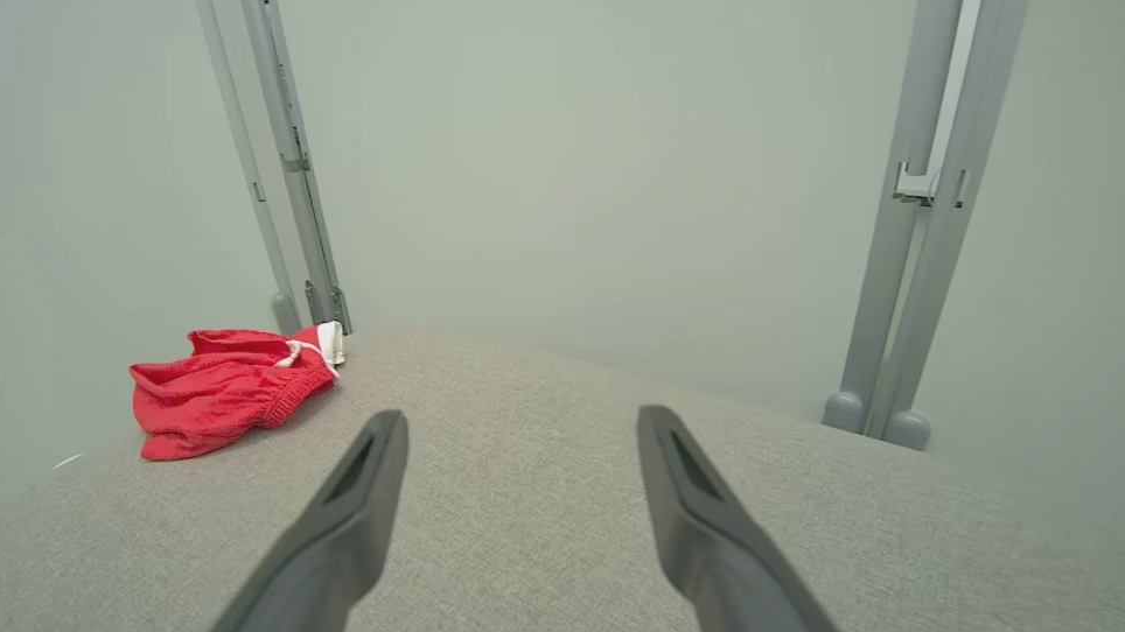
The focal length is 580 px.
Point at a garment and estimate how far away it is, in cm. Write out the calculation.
Position in the image: (226, 388)
Endpoints: (135, 417), (321, 345)
Size in pixels = √((321 − 135)² + (417 − 345)²) = 199 px
True size ≈ 16.9 cm
Depth = focal length × true size ÷ size in pixels = 580 × 16.9 ÷ 199 = 49.3 cm
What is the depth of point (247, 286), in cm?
111.8
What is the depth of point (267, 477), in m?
0.409
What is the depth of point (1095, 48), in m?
0.435
